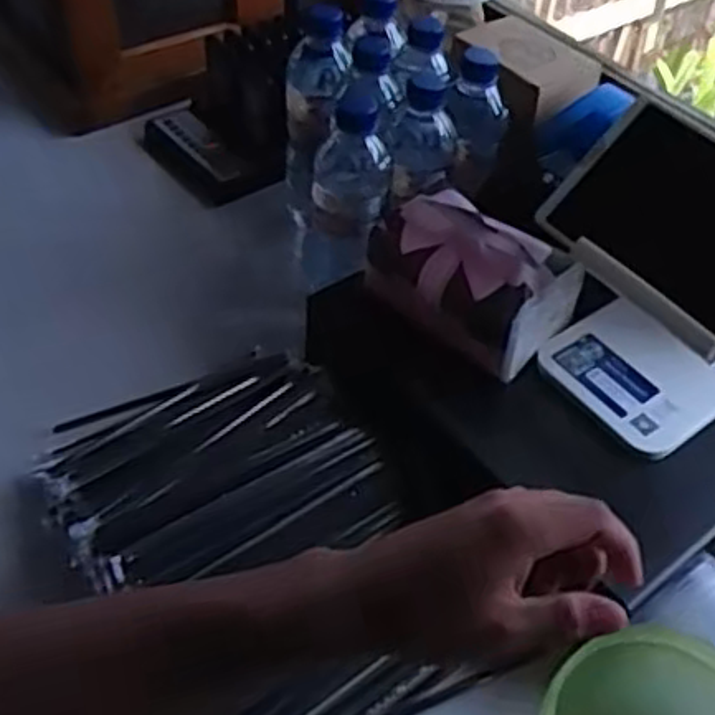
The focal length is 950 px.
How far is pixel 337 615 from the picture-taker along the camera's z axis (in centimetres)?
45.9

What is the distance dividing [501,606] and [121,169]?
0.691 metres

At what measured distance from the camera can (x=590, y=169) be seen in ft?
2.161

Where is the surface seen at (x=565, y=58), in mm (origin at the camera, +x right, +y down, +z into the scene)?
(188, -270, 822)

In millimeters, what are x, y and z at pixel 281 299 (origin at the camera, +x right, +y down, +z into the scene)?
(-69, -55, 876)

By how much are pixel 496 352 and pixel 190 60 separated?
550mm

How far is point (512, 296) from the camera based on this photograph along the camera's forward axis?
65.2 cm

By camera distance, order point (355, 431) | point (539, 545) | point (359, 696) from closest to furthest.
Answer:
point (539, 545) → point (359, 696) → point (355, 431)

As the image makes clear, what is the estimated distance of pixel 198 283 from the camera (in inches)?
36.00

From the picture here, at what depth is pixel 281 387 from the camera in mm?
749

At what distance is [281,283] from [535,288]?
31.0cm

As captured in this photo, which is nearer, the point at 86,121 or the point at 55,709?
the point at 55,709

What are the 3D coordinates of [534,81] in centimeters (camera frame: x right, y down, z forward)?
(15.0, -23.5, 77.8)

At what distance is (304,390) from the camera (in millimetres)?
742

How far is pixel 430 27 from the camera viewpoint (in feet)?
2.595

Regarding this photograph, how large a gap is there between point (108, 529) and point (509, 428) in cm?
27.7

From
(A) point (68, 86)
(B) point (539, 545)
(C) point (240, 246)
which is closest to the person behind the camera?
(B) point (539, 545)

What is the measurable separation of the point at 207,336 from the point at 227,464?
8.96 inches

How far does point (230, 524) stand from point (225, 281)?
0.317 m

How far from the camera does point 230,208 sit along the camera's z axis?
942 mm

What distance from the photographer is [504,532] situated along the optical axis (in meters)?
0.451

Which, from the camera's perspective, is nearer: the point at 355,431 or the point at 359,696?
the point at 359,696

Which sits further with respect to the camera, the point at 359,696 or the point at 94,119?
the point at 94,119
